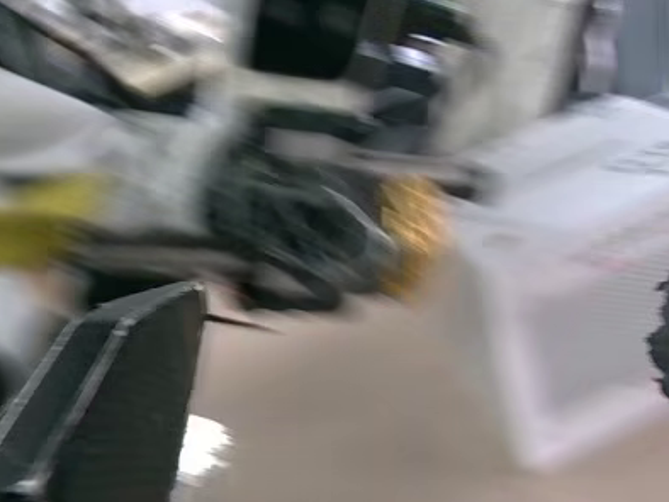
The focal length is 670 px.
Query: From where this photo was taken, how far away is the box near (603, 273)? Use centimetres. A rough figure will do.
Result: 32 cm
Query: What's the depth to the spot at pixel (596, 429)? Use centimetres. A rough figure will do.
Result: 36 cm
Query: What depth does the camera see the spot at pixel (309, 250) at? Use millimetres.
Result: 186 mm
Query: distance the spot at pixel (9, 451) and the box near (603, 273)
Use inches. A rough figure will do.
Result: 12 in
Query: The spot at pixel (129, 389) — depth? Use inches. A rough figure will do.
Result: 3 in
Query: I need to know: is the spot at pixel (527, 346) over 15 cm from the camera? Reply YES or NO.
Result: YES
